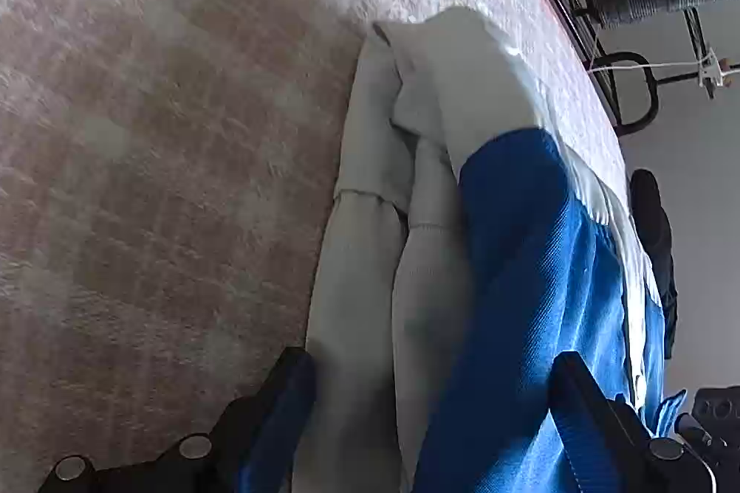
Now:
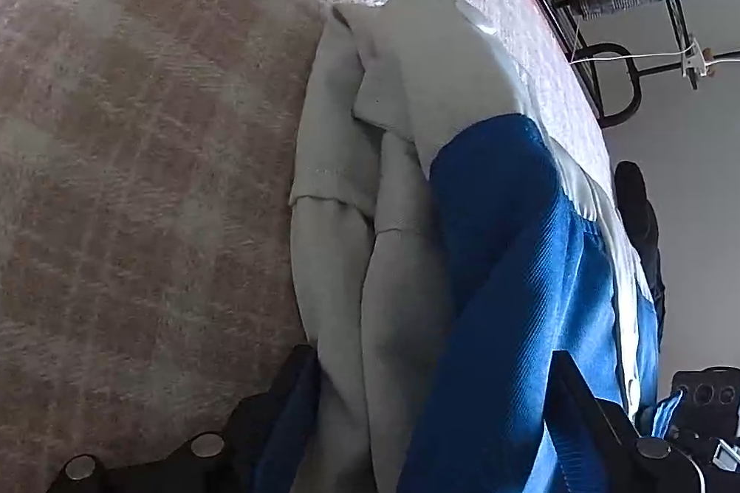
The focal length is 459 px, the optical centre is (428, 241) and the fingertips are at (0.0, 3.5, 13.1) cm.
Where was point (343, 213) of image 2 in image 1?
[381, 208]
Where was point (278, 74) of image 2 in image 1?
[323, 82]
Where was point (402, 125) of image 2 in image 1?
[435, 133]
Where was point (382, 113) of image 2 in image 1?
[418, 121]
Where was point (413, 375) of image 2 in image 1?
[436, 356]
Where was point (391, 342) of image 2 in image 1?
[419, 324]
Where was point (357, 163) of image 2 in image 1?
[394, 164]
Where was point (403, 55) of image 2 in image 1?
[437, 71]
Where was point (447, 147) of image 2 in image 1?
[475, 154]
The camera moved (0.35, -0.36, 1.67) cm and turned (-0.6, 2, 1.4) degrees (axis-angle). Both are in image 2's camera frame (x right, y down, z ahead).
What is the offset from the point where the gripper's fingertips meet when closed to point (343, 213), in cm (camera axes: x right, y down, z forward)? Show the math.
In image 1: (381, 208)
Lens distortion: small
With the camera's turn undone = (381, 208) rotated by (0.6, -2, -1.4) degrees = (364, 204)
Shift in x = 364 − 343 = 21 px
Pixels from centre = 364 − 428 = -64 px
Depth = (focal length × move right − pixels from centre × move ahead) ÷ shift = (459 × 0.35 − (-64) × 1.67) ÷ 21 = (160.65 − (-106.88)) ÷ 21 = 267.53 ÷ 21 = 12.7 cm
Right of the camera = (x − centre x) × depth ÷ focal length = (343 − 428) × 12.7 ÷ 459 = -2.4 cm
Down from the camera = (y − centre y) × depth ÷ focal length = (213 − 241) × 12.7 ÷ 459 = -0.8 cm
From the fingertips = (right, down, depth) − fingertips = (-2.4, -0.8, 12.7) − (0.0, 3.5, 13.1) = (-2.4, -4.3, -0.4) cm
If I closed now, would that point be between the fingertips? no
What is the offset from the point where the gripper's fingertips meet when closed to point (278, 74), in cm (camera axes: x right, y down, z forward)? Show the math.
In image 1: (323, 82)
Lens distortion: too large to triangulate
Depth ≈ 12.6 cm
Right of the camera ≈ -4.5 cm
Down from the camera ≈ -5.0 cm
From the fingertips = (right, down, depth) − fingertips = (-4.5, -5.0, 12.6) − (0.0, 3.5, 13.1) = (-4.5, -8.5, -0.5) cm
If I closed now, would that point be between the fingertips? no
